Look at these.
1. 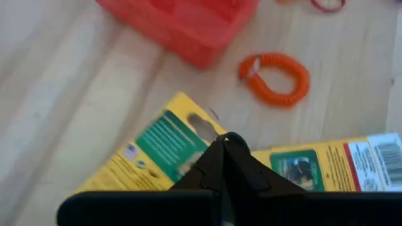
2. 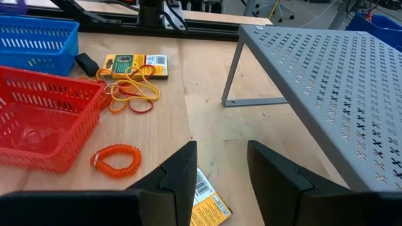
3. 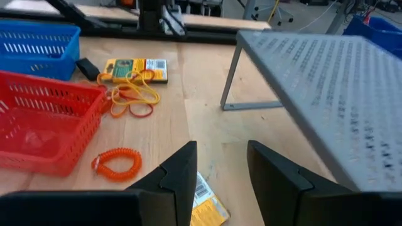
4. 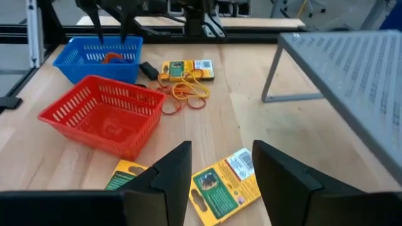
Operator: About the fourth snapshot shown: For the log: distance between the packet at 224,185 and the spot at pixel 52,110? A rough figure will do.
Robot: Approximately 27 centimeters
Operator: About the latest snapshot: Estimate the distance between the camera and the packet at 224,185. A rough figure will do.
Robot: Approximately 27 centimeters
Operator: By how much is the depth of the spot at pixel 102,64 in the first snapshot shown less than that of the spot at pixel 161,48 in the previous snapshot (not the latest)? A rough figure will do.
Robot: 30 centimeters
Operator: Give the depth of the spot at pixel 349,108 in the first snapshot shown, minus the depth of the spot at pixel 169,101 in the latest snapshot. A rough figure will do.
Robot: -23 centimeters
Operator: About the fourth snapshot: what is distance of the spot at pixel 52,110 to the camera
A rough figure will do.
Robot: Approximately 30 centimeters
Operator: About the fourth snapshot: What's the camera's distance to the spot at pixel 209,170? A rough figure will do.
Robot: Approximately 29 centimeters
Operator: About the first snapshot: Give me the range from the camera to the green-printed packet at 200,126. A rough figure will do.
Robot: Approximately 15 centimeters
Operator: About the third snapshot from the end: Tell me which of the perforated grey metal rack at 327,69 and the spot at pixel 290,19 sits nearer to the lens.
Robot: The perforated grey metal rack at 327,69
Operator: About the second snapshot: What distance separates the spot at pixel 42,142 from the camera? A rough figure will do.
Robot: Approximately 25 centimeters
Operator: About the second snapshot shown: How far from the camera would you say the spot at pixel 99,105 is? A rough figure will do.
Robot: Approximately 27 centimeters
